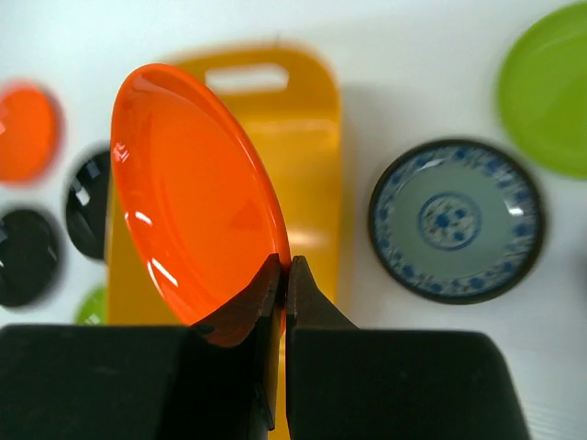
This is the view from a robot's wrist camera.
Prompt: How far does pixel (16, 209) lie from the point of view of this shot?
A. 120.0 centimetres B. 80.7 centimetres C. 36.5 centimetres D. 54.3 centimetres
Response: D

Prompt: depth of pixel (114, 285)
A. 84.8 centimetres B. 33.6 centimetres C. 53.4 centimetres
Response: B

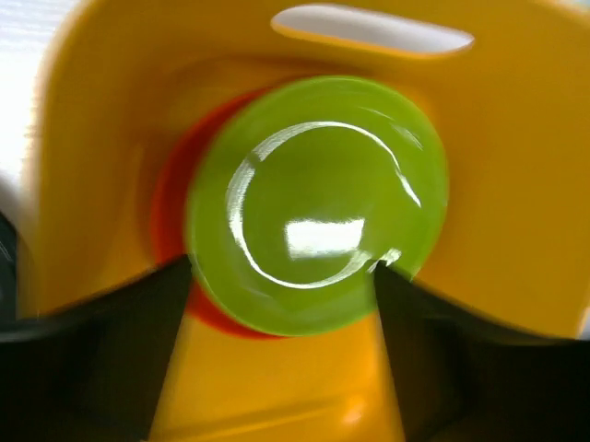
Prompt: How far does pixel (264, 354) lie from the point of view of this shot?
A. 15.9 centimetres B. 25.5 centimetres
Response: B

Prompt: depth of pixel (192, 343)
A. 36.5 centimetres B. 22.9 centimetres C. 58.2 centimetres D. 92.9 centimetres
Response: B

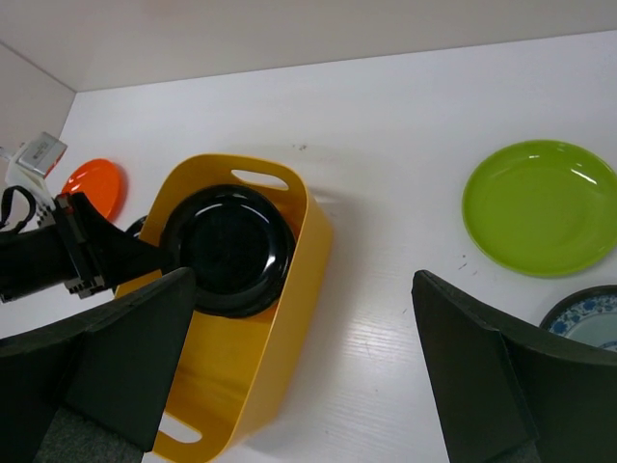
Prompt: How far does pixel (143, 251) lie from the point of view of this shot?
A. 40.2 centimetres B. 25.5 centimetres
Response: A

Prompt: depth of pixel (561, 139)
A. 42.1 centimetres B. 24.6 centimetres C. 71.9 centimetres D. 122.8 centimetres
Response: A

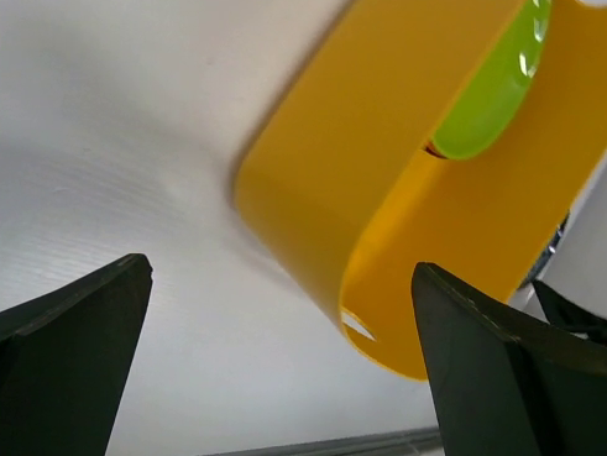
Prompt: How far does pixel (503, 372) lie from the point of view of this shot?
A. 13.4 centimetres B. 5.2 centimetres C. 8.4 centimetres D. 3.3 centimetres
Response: C

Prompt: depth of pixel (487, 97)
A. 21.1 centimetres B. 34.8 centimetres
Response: B

